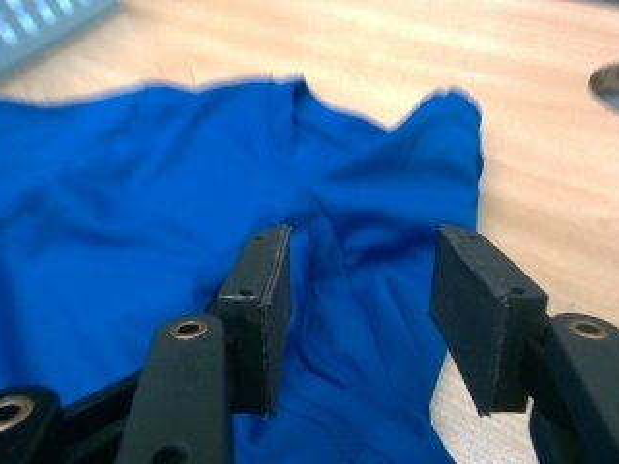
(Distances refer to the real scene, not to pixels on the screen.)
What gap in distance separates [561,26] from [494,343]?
27.6 centimetres

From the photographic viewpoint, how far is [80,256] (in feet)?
0.631

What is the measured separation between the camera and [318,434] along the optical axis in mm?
137

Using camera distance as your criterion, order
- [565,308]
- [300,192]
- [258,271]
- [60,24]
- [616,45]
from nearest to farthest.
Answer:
[258,271] < [565,308] < [300,192] < [616,45] < [60,24]

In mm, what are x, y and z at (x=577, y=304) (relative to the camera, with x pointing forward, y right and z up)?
(154, 101, -28)

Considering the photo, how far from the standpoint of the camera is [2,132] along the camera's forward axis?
24.3 centimetres

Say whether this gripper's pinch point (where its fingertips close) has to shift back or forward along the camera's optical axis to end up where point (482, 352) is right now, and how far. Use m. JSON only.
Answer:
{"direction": "back", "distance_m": 0.037}

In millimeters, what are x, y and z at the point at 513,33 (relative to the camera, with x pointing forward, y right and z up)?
(263, 131, 127)

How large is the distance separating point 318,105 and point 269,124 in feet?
0.101

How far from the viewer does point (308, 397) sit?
0.145 metres

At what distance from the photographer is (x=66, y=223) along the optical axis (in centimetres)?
20.1

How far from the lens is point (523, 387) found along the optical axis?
0.071m

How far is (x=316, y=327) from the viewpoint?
159 mm

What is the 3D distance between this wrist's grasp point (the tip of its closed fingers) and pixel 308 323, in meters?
0.058

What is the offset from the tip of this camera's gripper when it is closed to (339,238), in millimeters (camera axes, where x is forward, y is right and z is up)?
(71, -1, 3)

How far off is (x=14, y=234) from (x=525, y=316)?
21.5 cm

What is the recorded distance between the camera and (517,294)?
0.224 feet

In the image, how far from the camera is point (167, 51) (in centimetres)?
29.6

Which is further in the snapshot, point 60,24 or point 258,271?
point 60,24

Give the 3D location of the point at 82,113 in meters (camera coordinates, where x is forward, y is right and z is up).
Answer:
(0.256, -0.135, 0.071)

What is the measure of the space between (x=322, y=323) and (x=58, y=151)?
0.579 feet

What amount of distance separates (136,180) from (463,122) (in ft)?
0.536

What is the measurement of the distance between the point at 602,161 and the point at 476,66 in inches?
3.68

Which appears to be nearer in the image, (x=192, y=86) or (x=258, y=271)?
(x=258, y=271)

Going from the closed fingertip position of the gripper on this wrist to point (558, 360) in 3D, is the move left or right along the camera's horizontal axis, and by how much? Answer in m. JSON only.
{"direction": "right", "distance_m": 0.023}

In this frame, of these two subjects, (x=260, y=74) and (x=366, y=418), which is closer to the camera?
(x=366, y=418)

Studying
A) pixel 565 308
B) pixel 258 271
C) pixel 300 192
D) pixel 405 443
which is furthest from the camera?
pixel 300 192
